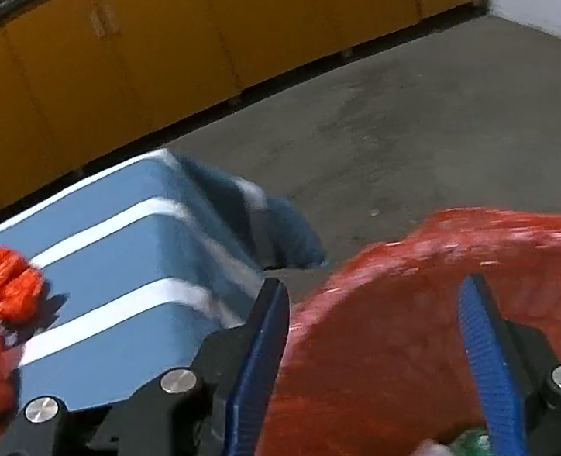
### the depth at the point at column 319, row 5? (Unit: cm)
Estimated at 167.1 centimeters.

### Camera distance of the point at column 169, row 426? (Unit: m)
It's about 0.072 meters away.

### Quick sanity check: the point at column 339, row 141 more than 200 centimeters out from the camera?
No

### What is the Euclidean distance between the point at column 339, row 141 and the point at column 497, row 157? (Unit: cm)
Approximately 49.9 centimeters.

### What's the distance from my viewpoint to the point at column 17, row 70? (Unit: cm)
The camera is 152.8 centimeters from the point at column 17, row 70.

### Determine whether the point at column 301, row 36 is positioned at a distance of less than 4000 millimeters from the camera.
Yes

